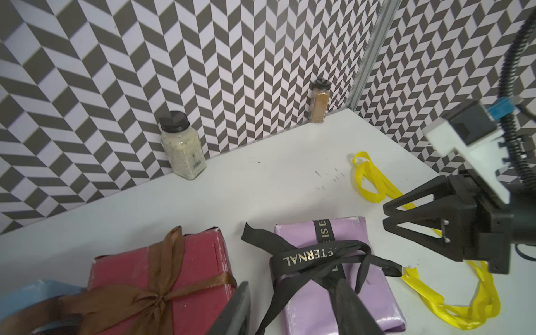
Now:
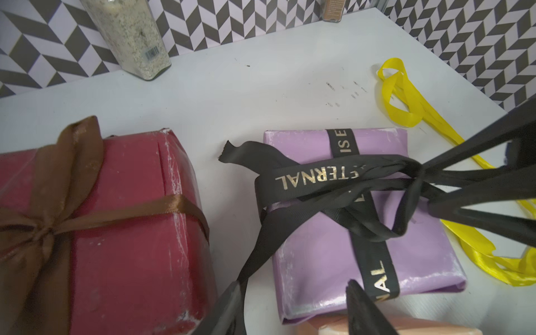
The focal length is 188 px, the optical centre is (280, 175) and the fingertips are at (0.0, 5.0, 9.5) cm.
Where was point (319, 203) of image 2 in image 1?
[309, 275]
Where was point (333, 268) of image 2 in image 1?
[319, 316]
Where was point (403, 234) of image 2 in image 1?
[358, 293]
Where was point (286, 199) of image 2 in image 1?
[290, 272]
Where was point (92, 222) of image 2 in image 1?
[183, 292]
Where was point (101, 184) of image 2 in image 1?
[183, 267]
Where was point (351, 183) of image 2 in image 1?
[328, 261]
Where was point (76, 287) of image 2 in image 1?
[175, 333]
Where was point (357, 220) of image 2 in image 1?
[332, 284]
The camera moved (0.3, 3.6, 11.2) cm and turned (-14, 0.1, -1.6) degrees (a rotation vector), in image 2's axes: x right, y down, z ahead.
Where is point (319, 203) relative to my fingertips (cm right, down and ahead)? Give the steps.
In image 1: (309, 275)
Lens distortion: small, but non-square pixels can throw off triangulation
Depth ~ 13.5 cm
Right of the camera = (x - centre x) * depth / focal length = (319 - 280) * 13.5 / 188 = 2.8 cm
Down from the camera = (y - centre y) * depth / focal length = (203 - 175) * 13.5 / 188 = 2.0 cm
From the fingertips = (right, down, depth) - fingertips = (2.8, 2.0, 13.5) - (0.0, 5.0, 9.5) = (2.8, -3.0, 4.0) cm
Between the fingers? no
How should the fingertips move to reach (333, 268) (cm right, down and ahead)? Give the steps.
In image 1: (319, 316)
Lens distortion: small
With the camera's turn undone = (319, 316) rotated by (14, -0.1, 1.6) degrees = (311, 255)
Disparity in x = 311 - 333 = -22 px
Pixels from centre = 311 - 280 = 31 px
Depth = (focal length * move right - pixels from centre * move ahead) / disparity = (188 * 0.3 - 31 * 11.2) / (-22) = (56.4 - 347.2) / (-22) = -290.8 / (-22) = 13.2 cm
Right of the camera ~ 3.7 cm
Down from the camera ~ 6.0 cm
From the fingertips = (right, down, depth) - fingertips = (3.7, 6.0, 13.2) - (0.0, 5.0, 9.5) = (3.7, 1.0, 3.7) cm
Between the fingers? no
